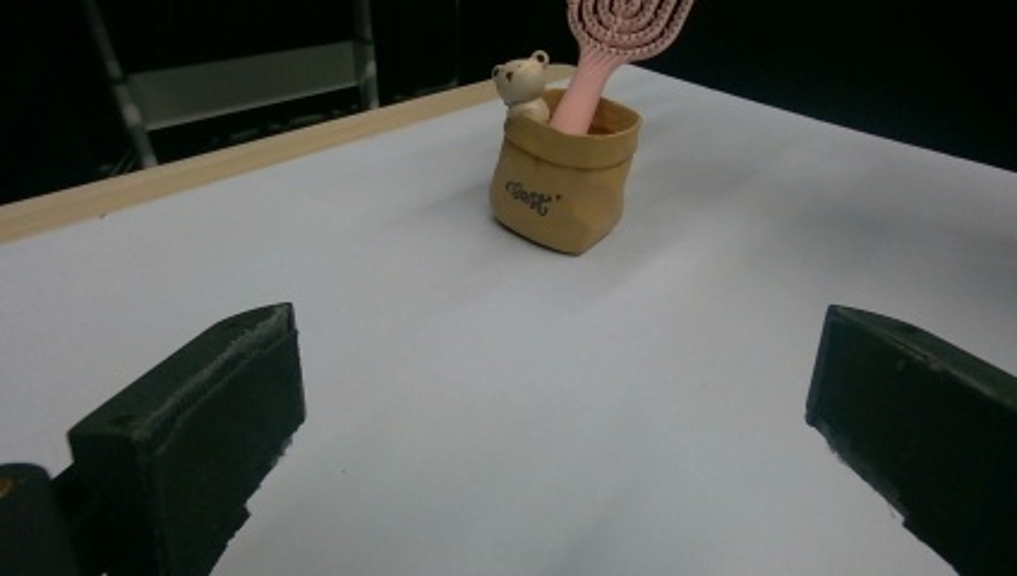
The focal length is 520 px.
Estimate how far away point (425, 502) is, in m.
0.193
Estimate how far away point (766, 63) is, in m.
0.654
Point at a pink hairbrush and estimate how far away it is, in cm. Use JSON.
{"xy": [627, 30], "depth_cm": 31.1}
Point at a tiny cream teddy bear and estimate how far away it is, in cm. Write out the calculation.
Pixel: (516, 78)
Edge pixels: (497, 86), (543, 86)
Size in the image = 543 − 497 = 46 px
True size ≈ 2.5 cm
Depth = focal length × true size ÷ size in the image = 520 × 2.5 ÷ 46 = 28.3 cm
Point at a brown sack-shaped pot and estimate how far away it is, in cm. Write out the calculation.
Pixel: (562, 171)
Edge pixels: (500, 156), (621, 184)
Size in the image = √((621 − 500)² + (184 − 156)²) = 124 px
True size ≈ 7.4 cm
Depth = focal length × true size ÷ size in the image = 520 × 7.4 ÷ 124 = 31.0 cm
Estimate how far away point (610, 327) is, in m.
0.275
